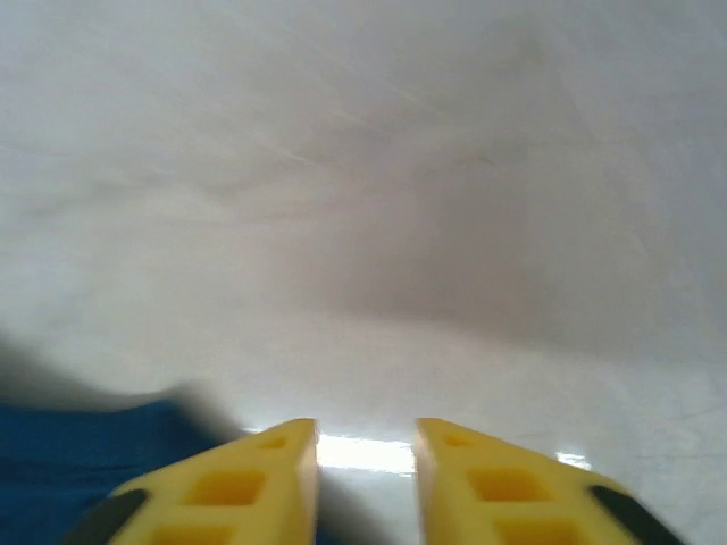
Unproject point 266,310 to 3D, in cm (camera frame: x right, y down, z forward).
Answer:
(-2.6, 1.0, 12.6)

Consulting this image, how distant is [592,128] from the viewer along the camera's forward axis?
0.326 ft

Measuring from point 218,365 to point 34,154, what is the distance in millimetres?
84

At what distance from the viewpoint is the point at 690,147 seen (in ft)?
0.314

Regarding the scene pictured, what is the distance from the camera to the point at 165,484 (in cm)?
6.5

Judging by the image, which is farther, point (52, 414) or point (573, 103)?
point (52, 414)

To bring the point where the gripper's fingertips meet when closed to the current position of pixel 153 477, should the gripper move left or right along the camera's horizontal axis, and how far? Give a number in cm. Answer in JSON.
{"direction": "left", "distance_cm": 3.3}

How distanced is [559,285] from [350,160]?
0.196ft

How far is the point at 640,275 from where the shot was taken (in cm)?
10.3

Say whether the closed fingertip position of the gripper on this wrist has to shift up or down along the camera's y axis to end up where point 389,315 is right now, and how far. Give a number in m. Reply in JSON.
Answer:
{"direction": "up", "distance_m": 0.024}

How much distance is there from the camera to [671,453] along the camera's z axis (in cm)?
11.0

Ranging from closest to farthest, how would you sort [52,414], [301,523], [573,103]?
[301,523] → [573,103] → [52,414]

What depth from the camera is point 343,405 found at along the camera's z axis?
12.7 cm

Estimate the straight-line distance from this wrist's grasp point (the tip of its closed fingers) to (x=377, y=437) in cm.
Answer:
3.6

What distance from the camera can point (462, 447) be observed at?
2.99 inches

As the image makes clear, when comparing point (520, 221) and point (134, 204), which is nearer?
point (520, 221)

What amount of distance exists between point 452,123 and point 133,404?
129mm

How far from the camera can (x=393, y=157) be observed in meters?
0.110

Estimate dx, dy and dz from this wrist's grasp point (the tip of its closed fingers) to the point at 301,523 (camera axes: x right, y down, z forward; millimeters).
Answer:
(-11, 7, -18)

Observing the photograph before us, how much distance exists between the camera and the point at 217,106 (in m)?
0.118

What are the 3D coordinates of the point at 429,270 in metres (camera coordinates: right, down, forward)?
(0.018, -0.001, 0.114)

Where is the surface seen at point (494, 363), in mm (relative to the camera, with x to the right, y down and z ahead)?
(35, 23, 115)

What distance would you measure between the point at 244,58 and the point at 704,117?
107mm

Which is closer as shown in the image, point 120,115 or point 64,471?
point 120,115

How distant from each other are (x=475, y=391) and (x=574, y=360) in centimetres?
2.6

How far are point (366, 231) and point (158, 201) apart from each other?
61mm

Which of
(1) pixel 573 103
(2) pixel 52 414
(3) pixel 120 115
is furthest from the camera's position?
(2) pixel 52 414
